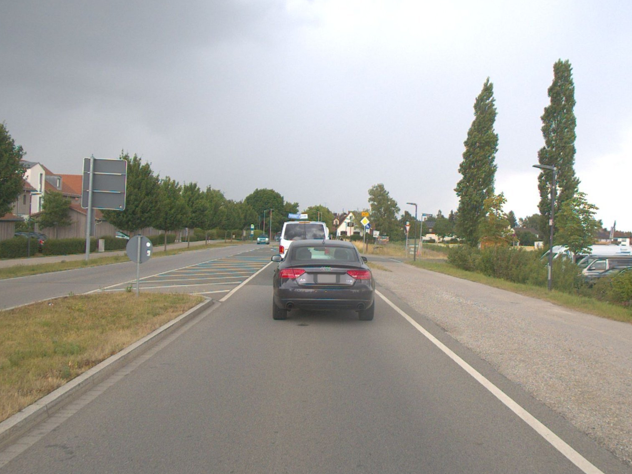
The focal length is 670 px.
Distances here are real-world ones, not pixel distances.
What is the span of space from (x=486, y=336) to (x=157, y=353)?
5230 millimetres

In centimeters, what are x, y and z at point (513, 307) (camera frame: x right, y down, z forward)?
(496, 168, 1681)

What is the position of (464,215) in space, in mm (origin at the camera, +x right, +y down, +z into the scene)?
(13370, -1850, 60056)

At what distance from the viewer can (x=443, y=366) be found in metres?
7.91

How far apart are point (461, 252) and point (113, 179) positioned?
2222 cm

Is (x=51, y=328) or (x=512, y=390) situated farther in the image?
(x=51, y=328)

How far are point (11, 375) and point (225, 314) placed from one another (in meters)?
6.02

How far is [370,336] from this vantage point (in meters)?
10.1

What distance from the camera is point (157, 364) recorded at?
783 centimetres

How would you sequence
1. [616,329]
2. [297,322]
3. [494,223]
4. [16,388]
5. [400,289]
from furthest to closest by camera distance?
1. [494,223]
2. [400,289]
3. [616,329]
4. [297,322]
5. [16,388]

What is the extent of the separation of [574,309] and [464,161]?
43.7 m

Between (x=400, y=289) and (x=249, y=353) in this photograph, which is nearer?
(x=249, y=353)

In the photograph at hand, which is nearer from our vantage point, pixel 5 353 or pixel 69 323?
pixel 5 353

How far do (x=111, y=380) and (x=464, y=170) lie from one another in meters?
56.3

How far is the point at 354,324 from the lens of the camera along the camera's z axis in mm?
11367

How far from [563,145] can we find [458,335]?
171 ft

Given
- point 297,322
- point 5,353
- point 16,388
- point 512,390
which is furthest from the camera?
point 297,322

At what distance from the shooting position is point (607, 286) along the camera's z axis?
27.5 meters

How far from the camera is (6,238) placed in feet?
155

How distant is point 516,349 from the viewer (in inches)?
379

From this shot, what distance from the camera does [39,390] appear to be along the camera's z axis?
19.9 ft

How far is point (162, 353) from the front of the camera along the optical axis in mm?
8564

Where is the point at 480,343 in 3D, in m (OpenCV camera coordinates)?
(2.48, 1.52, 10.10)
